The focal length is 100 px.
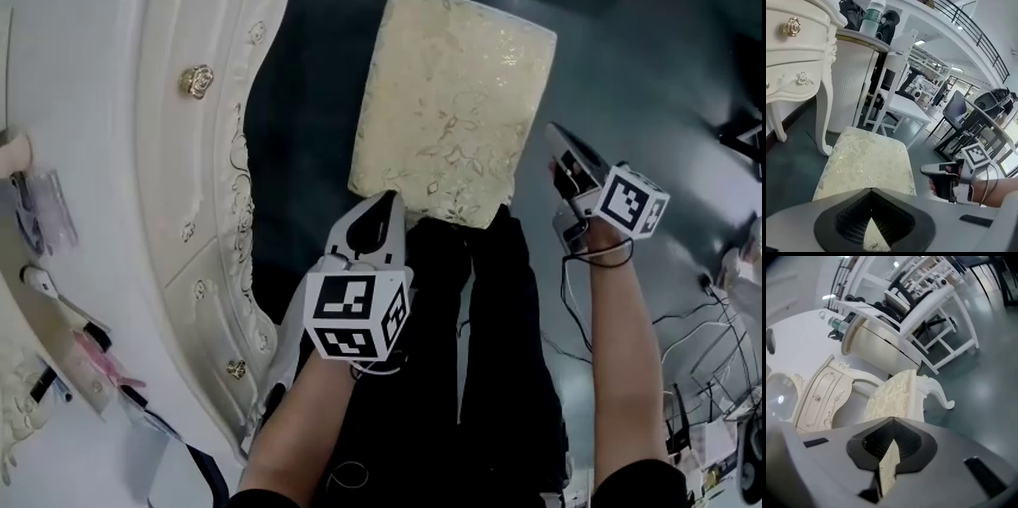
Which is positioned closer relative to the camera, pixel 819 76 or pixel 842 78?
pixel 819 76

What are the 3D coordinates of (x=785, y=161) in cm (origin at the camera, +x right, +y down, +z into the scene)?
(-68.2, 20.7, 39.6)

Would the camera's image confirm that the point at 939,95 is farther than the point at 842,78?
Yes

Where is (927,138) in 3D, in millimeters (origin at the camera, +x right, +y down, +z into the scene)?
(556, 188, 1582)

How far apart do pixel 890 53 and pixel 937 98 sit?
3878 millimetres

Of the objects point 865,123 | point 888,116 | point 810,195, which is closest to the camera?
point 810,195

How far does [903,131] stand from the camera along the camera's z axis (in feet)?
4.549

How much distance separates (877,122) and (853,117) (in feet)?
0.877

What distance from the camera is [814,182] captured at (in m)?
0.418

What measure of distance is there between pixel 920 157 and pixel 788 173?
48.21 inches

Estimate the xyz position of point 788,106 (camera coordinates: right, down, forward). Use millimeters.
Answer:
(-822, -204, 553)

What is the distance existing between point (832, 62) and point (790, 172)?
2.161ft

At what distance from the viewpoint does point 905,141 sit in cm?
122.0

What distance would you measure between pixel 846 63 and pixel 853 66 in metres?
0.050

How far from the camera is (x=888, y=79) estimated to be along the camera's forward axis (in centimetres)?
97.6

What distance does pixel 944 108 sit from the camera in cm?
151.4

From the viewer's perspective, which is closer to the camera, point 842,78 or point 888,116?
point 842,78

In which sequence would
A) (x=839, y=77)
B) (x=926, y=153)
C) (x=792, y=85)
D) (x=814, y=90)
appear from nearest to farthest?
1. (x=792, y=85)
2. (x=814, y=90)
3. (x=839, y=77)
4. (x=926, y=153)

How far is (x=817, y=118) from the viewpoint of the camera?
0.412m

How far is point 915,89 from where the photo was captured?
2.998 m

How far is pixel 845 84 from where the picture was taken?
1.925 ft

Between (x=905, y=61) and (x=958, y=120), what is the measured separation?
155.2cm

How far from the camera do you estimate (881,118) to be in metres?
0.671
